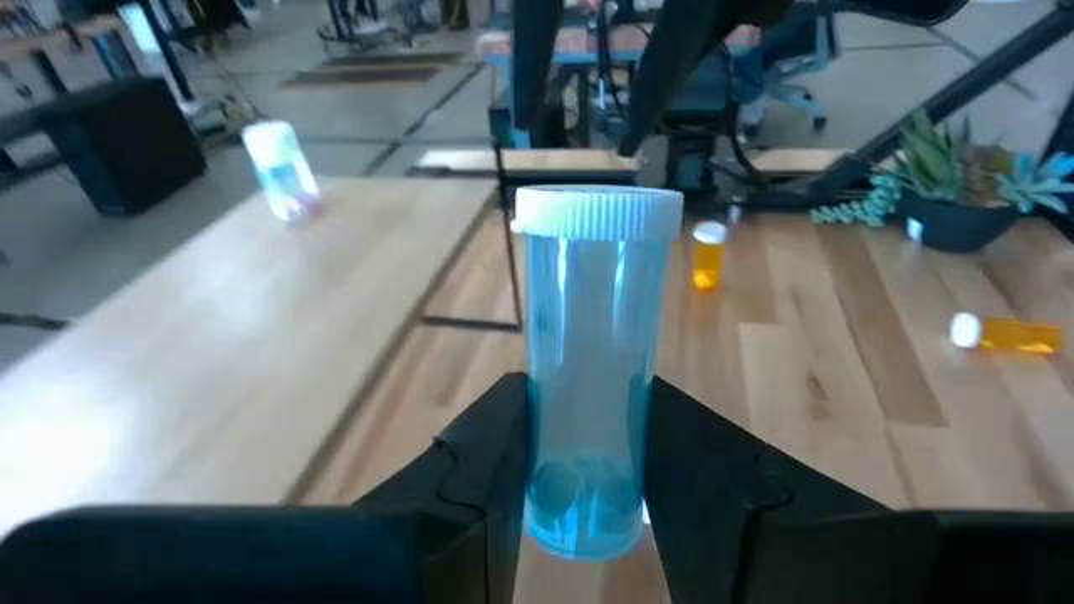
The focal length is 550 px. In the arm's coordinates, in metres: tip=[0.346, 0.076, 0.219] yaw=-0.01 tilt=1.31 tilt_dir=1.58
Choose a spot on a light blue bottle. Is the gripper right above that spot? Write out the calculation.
Light blue bottle: pixel (598, 229)
Going straight down, the gripper lands at: (590, 401)
Offset right in the picture ≈ 0.004 m
Offset up in the picture ≈ -0.003 m
Picture right, in the arm's axes = (cos(yaw), sin(yaw)) = (cos(-0.01), sin(-0.01)) = (1.000, -0.010)
Picture up, in the arm's axes = (-sin(yaw), cos(yaw)) = (0.010, 1.000)
Move = offset right × picture right + offset up × picture up = 0.004 × (1.000, -0.010) + (-0.003) × (0.010, 1.000) = (0.004, -0.003) m
Target = tip + move = (0.346, 0.076) + (0.004, -0.003) = (0.350, 0.073) m
Distance to move = √(0.004² + (-0.003)²) = 0.005 m
Lined up (within 0.02 m)? 0.005 < 0.02, so yes
